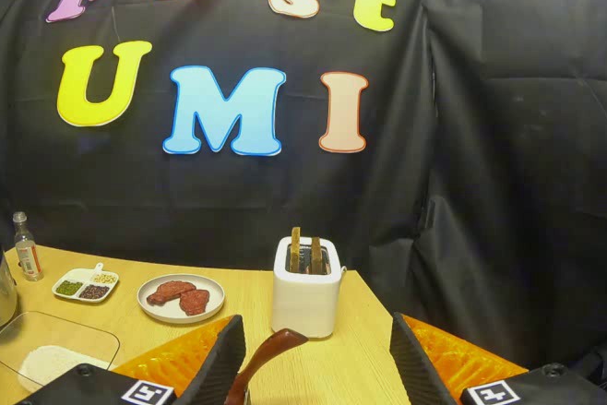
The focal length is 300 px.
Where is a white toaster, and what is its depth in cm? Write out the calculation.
Pixel: (306, 297)
Edge pixels: (274, 279), (339, 289)
Span in pixels = √((339 − 274)² + (289 − 279)²) = 66 px
Actual span ≈ 11.6 cm
Depth = focal length × actual span ÷ span in pixels = 300 × 11.6 ÷ 66 = 52.7 cm
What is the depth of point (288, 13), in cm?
89.7
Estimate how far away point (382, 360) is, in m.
0.451
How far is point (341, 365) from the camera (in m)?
0.438
